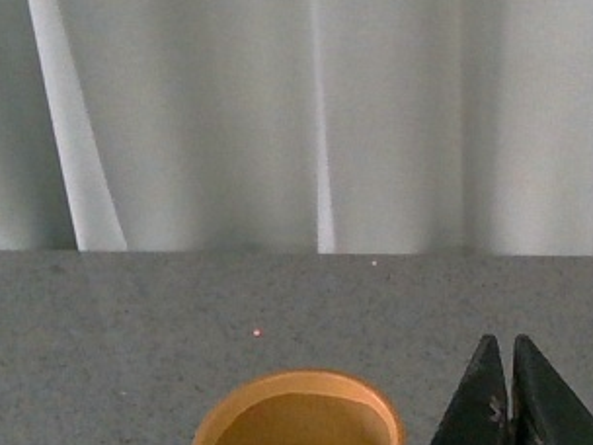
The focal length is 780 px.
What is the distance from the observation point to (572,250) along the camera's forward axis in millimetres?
601

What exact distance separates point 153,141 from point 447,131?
8.79 inches

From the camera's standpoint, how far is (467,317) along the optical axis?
1.811 feet

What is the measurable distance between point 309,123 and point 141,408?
0.755 feet

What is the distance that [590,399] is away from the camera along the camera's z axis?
0.47 metres

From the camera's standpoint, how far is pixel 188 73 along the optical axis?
1.926 feet

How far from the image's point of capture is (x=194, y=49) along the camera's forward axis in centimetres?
58.1

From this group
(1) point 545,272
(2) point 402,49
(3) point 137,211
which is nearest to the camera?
(2) point 402,49

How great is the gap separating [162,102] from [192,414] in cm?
22.8

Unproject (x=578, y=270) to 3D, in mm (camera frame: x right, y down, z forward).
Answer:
(219, 38, 584)

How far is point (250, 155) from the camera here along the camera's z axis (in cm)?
64.1

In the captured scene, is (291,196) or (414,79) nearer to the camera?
(414,79)

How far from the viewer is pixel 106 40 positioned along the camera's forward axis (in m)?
0.56

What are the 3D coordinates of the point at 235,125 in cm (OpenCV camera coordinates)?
(-4.7, -7.7, 62.6)

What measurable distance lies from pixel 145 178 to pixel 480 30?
28.1 cm

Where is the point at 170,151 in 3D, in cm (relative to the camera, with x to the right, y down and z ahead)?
(-9.4, -5.5, 61.6)

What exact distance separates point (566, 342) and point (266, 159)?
0.28 meters

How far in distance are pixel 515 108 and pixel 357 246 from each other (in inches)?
6.76

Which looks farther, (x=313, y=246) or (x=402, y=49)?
(x=313, y=246)

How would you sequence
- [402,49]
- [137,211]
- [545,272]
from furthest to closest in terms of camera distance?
[137,211], [545,272], [402,49]

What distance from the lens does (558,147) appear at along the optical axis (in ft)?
1.81

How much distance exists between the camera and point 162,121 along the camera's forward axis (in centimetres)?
60.1
